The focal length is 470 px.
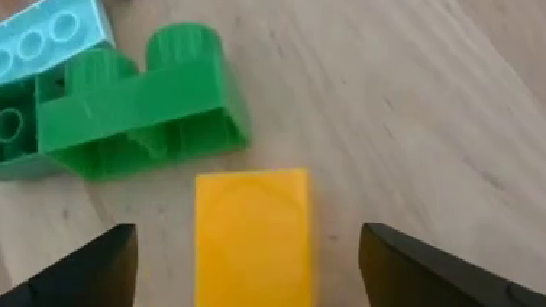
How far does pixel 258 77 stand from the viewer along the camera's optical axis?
0.166 metres

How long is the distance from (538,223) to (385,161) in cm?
4.3

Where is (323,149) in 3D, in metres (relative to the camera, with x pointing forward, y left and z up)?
(0.156, -0.016, 0.001)

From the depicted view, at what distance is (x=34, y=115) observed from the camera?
0.160 metres

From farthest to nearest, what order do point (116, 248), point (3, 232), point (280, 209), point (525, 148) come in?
point (3, 232) → point (525, 148) → point (280, 209) → point (116, 248)

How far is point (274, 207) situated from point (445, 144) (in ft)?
0.198

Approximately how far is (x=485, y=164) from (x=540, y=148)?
15 millimetres

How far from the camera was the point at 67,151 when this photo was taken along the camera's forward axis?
14.7cm

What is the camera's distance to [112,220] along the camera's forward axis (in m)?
0.163

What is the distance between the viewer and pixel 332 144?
0.156 meters

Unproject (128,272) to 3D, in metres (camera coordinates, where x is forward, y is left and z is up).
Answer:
(0.091, 0.029, -0.024)

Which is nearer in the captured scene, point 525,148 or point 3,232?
point 525,148

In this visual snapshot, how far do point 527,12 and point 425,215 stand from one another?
7.0 centimetres

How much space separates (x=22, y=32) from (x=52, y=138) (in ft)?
0.230

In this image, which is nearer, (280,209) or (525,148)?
(280,209)

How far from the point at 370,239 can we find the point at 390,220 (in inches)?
1.85

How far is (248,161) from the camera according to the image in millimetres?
160

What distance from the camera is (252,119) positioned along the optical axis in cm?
16.3

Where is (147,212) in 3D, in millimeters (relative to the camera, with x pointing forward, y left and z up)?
(162, 45, -21)

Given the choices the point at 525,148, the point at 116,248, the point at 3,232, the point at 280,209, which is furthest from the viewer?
the point at 3,232

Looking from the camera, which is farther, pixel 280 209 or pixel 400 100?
pixel 400 100

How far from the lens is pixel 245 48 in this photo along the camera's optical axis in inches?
6.69

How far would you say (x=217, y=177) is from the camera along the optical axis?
128 millimetres
